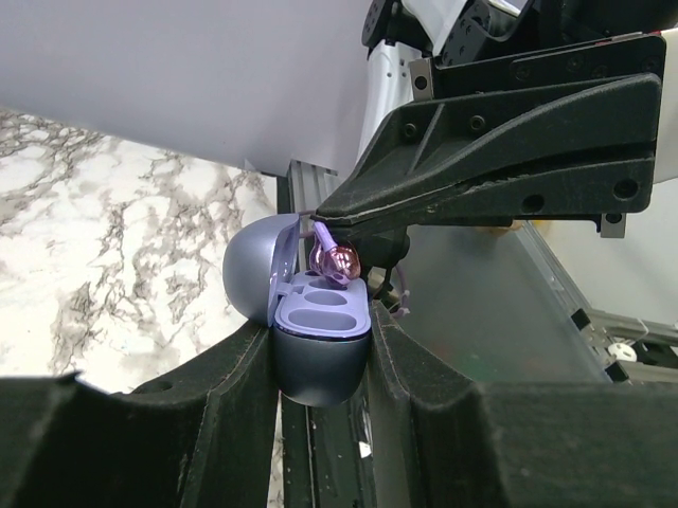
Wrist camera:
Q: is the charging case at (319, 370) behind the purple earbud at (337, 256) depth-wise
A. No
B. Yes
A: A.
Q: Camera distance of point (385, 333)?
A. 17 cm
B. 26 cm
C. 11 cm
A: C.
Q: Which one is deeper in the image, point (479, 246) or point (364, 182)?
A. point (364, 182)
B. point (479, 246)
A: B.
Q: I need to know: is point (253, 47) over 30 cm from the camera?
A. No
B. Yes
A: B.
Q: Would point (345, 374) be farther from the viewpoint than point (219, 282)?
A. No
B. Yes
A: A.
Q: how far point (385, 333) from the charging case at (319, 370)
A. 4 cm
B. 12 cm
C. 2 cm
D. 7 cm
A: C.
